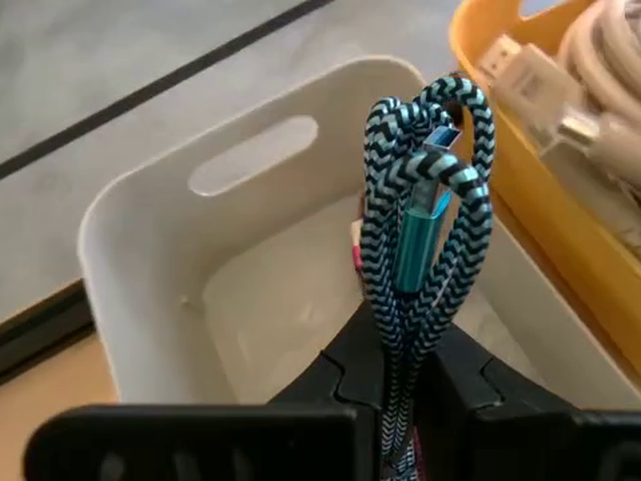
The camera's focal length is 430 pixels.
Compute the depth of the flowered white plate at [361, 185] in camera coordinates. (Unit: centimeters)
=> No flowered white plate in this image
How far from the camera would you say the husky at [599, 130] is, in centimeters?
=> Not in this picture
How far would I have to move to get from the surface at [52, 253] to the surface at [146, 116] in a straight line, in centimeters?
=> 52.4 cm
Length of the straight line joining the surface at [355, 338] and the surface at [354, 222], in centimeters?
=> 14.4 cm
white bin visible?
=> Yes
